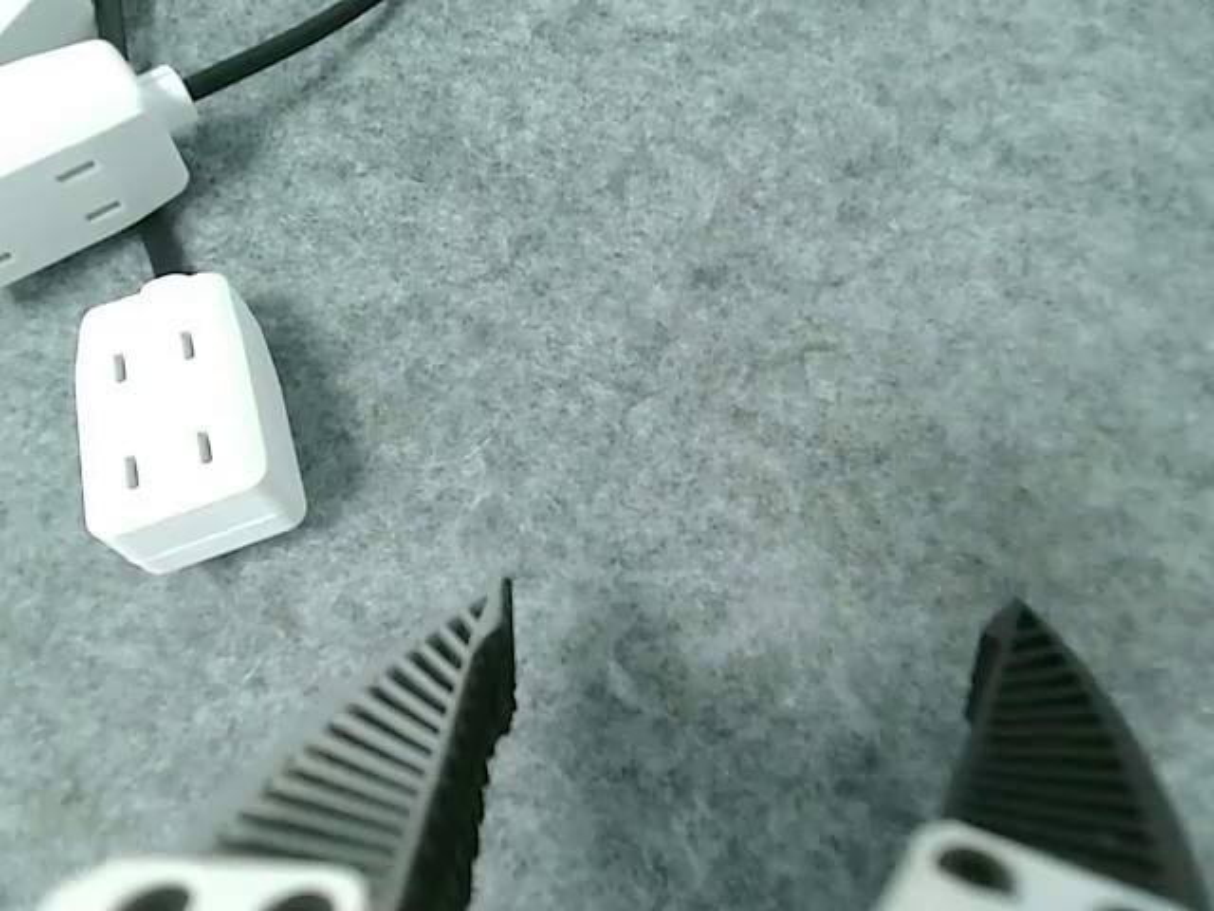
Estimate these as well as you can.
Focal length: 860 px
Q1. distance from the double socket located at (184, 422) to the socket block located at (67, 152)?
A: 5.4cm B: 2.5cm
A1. A

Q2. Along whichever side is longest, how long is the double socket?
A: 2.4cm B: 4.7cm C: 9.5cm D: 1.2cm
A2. B

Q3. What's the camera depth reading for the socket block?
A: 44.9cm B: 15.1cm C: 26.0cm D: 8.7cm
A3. B

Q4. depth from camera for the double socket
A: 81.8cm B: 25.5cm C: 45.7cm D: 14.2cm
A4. D

